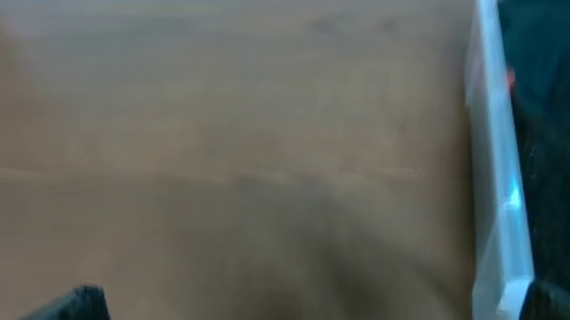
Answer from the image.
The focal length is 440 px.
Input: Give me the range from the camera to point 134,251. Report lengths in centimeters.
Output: 36.0
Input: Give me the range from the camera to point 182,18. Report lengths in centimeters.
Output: 58.7
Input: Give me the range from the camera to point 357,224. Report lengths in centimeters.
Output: 36.1
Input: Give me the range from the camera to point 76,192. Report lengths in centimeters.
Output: 40.5
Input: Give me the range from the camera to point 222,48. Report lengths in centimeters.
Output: 53.5
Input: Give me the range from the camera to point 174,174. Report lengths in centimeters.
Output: 40.9
